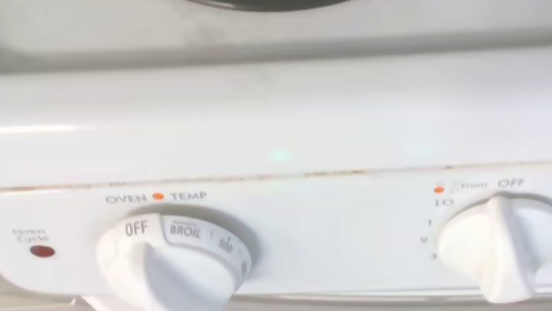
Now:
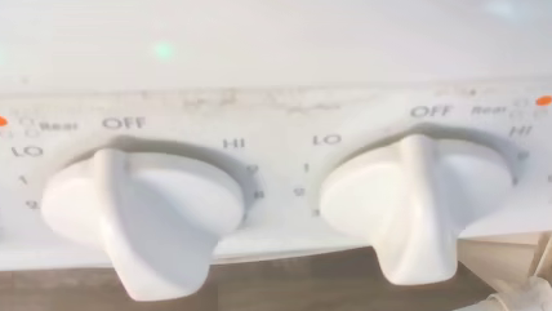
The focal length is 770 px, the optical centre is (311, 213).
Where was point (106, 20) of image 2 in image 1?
out of view
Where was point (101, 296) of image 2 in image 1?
out of view
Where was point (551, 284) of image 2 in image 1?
out of view
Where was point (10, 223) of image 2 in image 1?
out of view
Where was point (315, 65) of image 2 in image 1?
out of view
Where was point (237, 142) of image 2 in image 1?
out of view
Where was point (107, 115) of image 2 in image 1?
out of view
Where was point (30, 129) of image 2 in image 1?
out of view
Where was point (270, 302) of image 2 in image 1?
out of view
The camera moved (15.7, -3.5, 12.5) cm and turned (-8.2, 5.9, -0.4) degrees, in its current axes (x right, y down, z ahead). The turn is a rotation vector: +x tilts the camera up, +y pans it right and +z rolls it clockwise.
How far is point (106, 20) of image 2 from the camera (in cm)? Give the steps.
Same point in image 1: out of view, so can't triangulate
Estimated depth ≈ 14.5 cm
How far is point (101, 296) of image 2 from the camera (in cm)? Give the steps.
Same point in image 1: out of view, so can't triangulate
Estimated depth ≈ 105.4 cm
